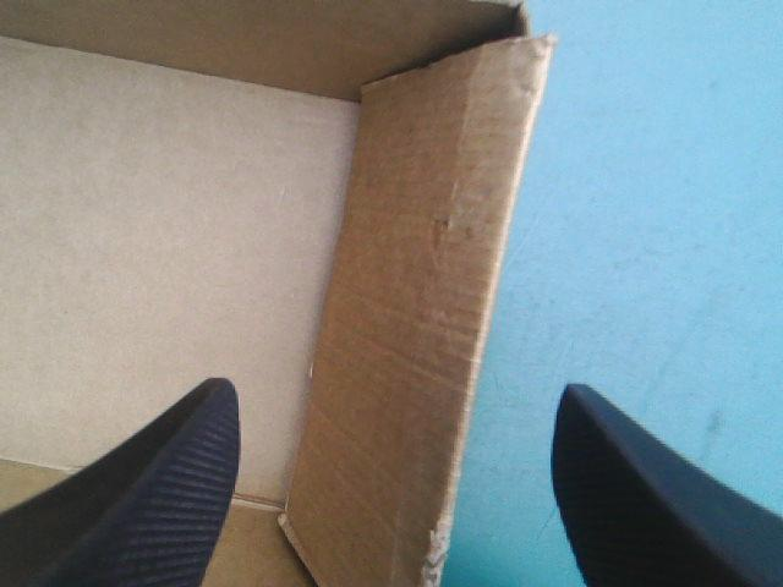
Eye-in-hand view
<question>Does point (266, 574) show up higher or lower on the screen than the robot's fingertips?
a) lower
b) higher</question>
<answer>a)</answer>
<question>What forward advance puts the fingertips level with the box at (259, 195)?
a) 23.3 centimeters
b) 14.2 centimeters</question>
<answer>b)</answer>
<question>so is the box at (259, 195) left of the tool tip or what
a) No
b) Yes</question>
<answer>b)</answer>
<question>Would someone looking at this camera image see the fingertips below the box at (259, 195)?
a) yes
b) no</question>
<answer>a)</answer>
